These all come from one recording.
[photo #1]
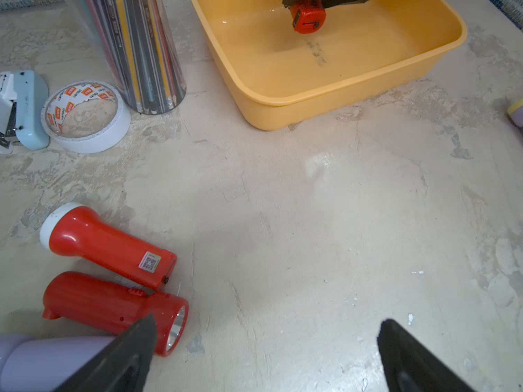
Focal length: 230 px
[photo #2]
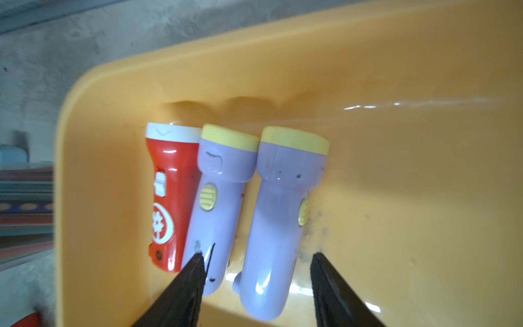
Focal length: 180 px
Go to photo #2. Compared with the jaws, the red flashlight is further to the left in the image.
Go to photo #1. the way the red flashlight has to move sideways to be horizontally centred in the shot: right.
